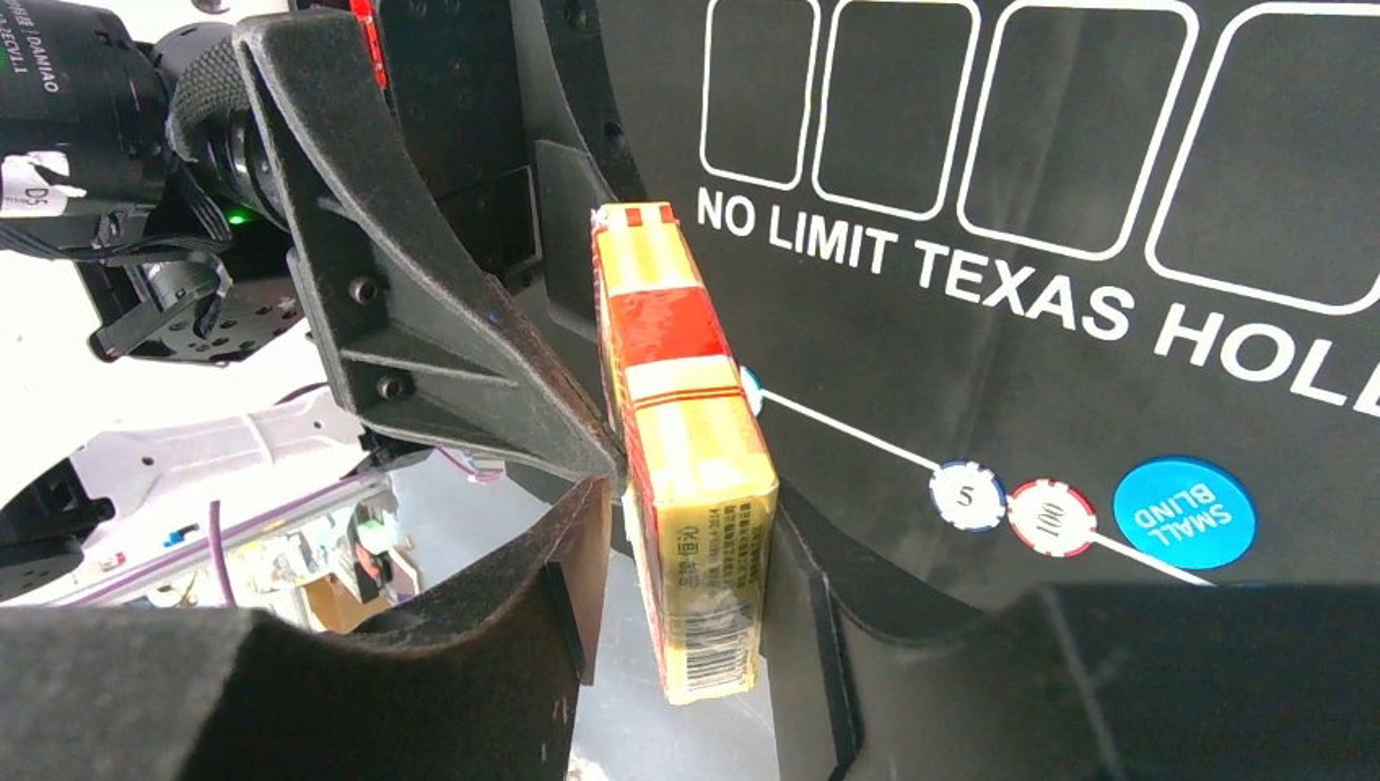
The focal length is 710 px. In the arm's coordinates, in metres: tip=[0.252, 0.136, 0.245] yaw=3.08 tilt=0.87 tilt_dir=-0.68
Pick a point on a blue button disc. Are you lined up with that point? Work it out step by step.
Blue button disc: at (1180, 503)
Going straight down, the gripper lands at: (1051, 285)
Error right in the image ≈ 0.068 m
Error up in the image ≈ -0.082 m
Image right, in the arm's axes = (cos(yaw), sin(yaw)) = (cos(3.08), sin(3.08)) = (-0.998, 0.062)
Image up, in the arm's axes = (-sin(yaw), cos(yaw)) = (-0.062, -0.998)
Move = error right * image right + error up * image up = 0.068 * (-0.998, 0.062) + (-0.082) * (-0.062, -0.998) = (-0.063, 0.086) m
Goal = tip + move = (0.252, 0.136) + (-0.063, 0.086) = (0.189, 0.222) m
Distance to move = sqrt((-0.063)^2 + 0.086^2) = 0.107 m
Lined up (within 0.02 m)? 0.107 >= 0.02, so no
